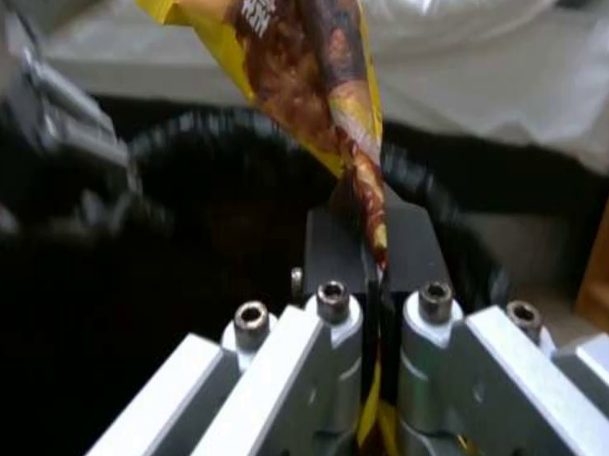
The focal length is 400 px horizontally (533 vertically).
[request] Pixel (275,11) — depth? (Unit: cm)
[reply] 13.2
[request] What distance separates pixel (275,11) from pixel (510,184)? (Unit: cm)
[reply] 81.6
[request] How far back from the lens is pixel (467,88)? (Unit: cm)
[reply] 68.8
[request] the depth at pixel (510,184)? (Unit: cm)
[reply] 81.5
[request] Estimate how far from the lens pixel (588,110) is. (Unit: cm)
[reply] 74.9
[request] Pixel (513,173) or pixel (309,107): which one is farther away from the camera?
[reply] pixel (513,173)
